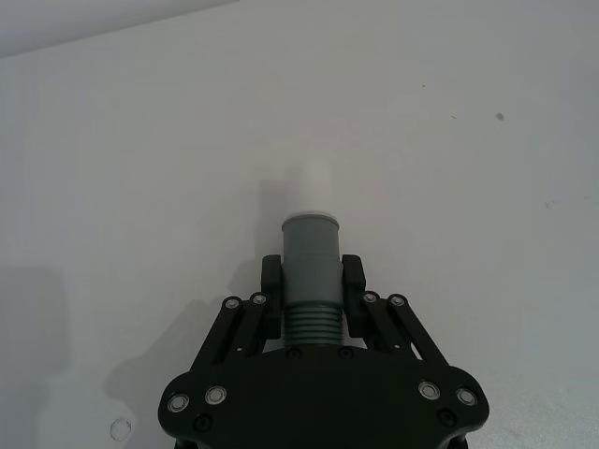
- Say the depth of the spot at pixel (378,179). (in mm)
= 191
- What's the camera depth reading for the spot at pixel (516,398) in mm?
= 153
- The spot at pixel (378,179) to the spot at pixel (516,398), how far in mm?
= 115
